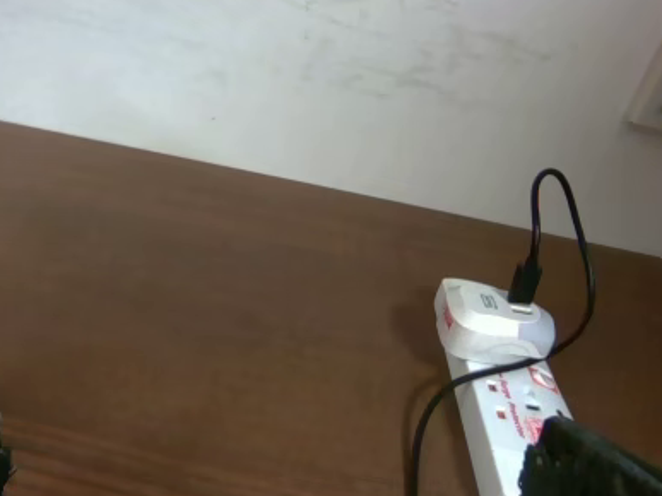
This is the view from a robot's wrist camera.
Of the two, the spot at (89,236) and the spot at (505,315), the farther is the spot at (89,236).
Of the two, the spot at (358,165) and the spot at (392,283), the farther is the spot at (358,165).
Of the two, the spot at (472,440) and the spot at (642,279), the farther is the spot at (642,279).
